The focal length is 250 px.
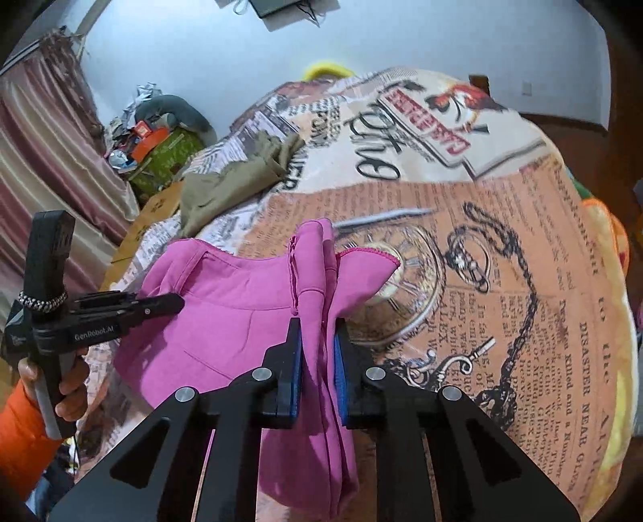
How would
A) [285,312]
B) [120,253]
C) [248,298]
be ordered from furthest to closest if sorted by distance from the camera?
1. [120,253]
2. [248,298]
3. [285,312]

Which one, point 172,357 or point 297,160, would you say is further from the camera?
point 297,160

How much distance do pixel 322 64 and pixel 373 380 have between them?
1518 mm

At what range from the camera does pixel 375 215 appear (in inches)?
10.35

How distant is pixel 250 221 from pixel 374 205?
17.5cm

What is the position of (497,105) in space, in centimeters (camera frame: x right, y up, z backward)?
(29.4, 25.9, -25.2)

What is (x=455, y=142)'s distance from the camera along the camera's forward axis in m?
0.28

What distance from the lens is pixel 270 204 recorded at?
0.34 metres

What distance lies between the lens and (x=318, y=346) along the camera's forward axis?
10.8cm

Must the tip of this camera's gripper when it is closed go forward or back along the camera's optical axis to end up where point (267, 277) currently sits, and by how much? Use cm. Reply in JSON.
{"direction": "forward", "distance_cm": 5.7}

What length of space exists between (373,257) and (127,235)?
1002 millimetres

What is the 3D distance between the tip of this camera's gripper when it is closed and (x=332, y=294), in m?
0.02

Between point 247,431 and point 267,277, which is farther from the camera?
point 267,277

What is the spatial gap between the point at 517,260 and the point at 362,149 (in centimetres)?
25.4

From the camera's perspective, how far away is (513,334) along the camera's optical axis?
13.6 centimetres

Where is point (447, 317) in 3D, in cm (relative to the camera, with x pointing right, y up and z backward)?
(9.8, -3.7, -16.1)

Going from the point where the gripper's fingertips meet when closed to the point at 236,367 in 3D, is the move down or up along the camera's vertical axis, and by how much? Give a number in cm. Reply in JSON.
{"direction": "down", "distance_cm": 2.8}

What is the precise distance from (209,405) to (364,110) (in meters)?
0.54

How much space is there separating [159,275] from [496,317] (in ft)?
0.99

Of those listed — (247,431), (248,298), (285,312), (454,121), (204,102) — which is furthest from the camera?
(204,102)

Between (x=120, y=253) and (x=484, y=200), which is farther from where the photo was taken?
(x=120, y=253)

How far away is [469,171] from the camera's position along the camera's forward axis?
0.803ft

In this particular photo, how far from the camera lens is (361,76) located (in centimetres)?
52.5

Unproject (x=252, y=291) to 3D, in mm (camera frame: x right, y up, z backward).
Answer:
(-46, -19, -183)

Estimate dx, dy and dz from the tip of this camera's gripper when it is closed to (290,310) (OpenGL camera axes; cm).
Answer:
(-1.6, 0.8, -2.8)

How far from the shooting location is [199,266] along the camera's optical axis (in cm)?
21.5

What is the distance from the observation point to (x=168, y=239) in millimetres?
469
